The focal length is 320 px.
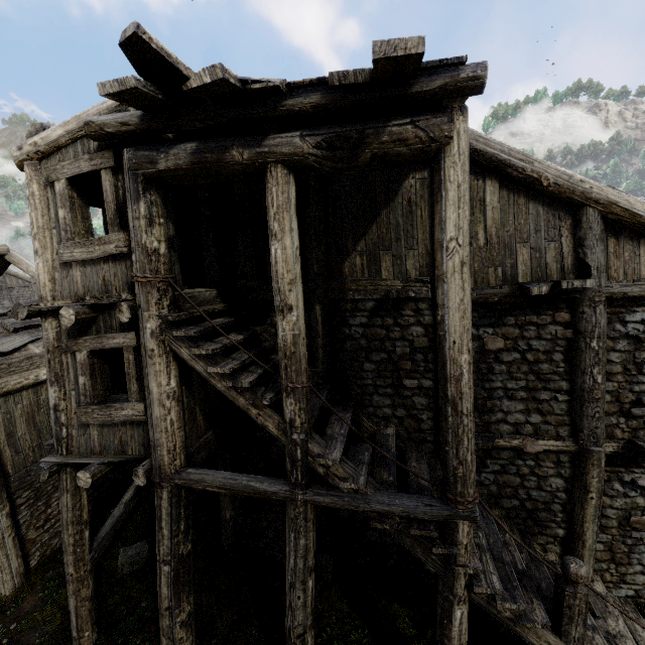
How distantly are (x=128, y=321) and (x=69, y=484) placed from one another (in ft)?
11.2

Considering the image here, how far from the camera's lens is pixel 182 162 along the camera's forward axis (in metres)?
4.52

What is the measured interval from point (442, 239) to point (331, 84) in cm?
221

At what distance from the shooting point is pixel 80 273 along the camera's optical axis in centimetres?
550

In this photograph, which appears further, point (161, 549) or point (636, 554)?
point (636, 554)

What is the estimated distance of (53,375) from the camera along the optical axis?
5746mm

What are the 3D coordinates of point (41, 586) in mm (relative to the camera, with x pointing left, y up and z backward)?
(7064, -6633, -8117)

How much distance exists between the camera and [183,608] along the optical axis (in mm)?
5738

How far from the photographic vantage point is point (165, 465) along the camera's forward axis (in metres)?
5.32

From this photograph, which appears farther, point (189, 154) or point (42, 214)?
point (42, 214)

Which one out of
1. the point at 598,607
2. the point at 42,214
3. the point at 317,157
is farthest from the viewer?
the point at 598,607

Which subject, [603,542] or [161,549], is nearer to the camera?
[161,549]

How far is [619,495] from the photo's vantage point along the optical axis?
236 inches

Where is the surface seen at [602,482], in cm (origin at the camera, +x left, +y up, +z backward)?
(-513, -293, -591)

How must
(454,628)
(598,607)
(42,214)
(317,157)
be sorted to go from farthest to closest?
(598,607), (42,214), (454,628), (317,157)

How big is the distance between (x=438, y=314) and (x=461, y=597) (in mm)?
4041

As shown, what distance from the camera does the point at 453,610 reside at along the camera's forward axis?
15.2 ft

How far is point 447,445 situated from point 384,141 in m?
4.04

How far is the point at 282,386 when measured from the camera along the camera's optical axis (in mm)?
4758

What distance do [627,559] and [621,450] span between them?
7.50 feet

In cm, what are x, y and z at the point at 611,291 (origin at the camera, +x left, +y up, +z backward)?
(-497, 53, -555)

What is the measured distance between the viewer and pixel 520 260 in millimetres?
5887

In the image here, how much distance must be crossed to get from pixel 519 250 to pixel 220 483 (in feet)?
21.5
